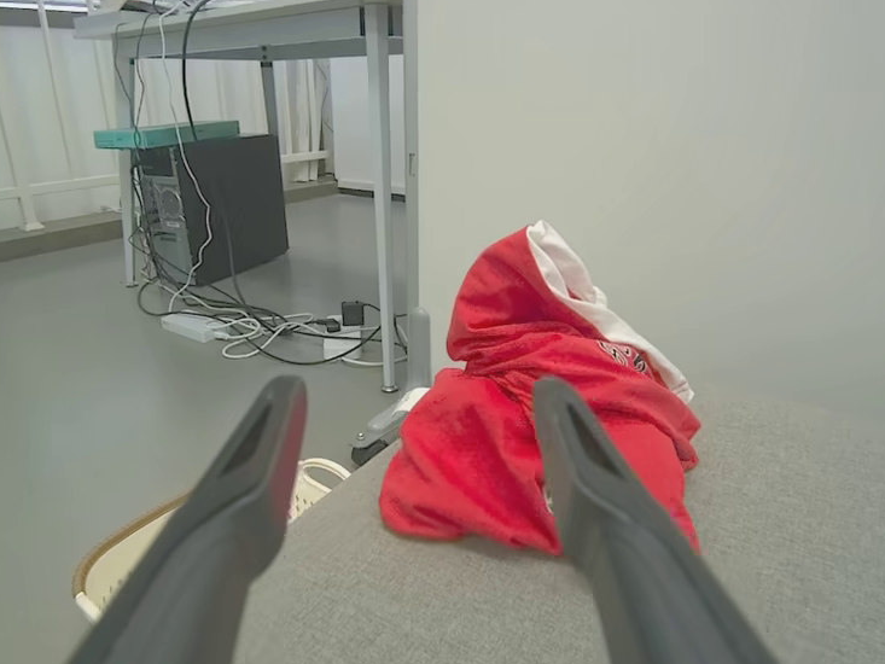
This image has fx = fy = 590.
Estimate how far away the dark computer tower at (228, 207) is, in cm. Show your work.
Actual size ≈ 50.0 cm
Opposite edges: (146, 220), (284, 200)
Size in the image = √((284 − 146)² + (220 − 200)²) = 139 px
Distance from the camera = focal length × actual size / size in the image = 590 × 50.0 / 139 = 212.2 cm
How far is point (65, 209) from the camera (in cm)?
251.7
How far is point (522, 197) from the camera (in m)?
0.88
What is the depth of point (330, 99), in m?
3.34
